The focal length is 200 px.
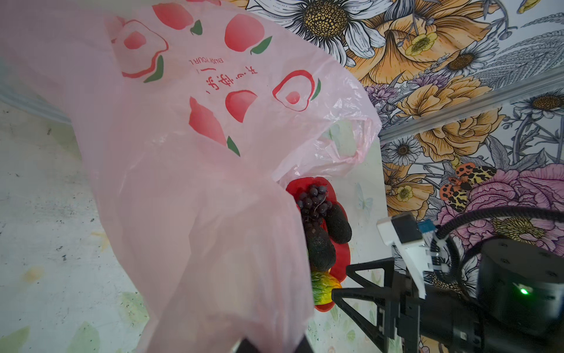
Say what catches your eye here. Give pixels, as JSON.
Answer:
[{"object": "pink plastic bag", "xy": [183, 153]}]

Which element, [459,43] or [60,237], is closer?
[60,237]

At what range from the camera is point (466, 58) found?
525 millimetres

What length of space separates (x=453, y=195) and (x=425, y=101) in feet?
1.013

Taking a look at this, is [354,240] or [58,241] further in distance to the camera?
[354,240]

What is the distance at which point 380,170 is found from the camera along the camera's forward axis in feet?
2.530

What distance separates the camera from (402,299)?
23.5 cm

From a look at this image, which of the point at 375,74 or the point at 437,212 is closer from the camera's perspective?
the point at 375,74

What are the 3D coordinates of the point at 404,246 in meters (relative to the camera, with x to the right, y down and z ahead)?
(0.165, 0.091, 0.253)

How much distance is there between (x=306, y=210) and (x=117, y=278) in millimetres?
308

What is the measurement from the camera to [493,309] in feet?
0.663

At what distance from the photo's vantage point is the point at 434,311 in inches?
9.18

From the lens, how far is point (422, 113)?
29.03 inches

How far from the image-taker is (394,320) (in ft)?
0.762

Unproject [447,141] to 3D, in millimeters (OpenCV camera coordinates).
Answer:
(615, -96, 704)

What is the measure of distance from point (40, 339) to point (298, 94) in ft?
1.170

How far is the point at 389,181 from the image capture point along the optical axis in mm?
830

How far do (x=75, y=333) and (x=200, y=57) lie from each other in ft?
1.022
